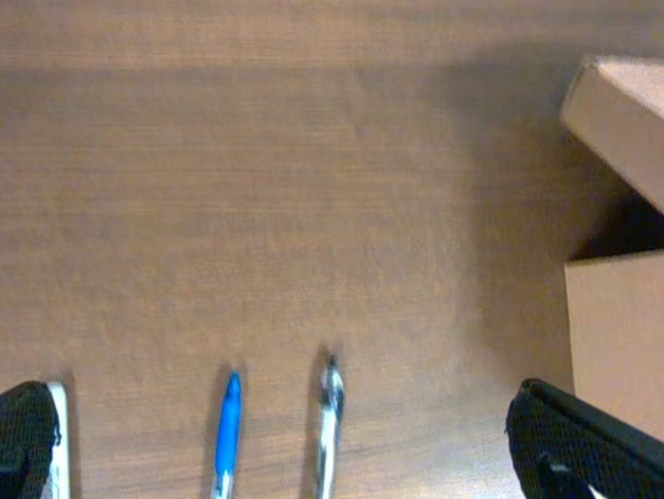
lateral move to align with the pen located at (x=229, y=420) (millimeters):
left: 36
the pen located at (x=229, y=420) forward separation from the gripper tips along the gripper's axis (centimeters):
13.0
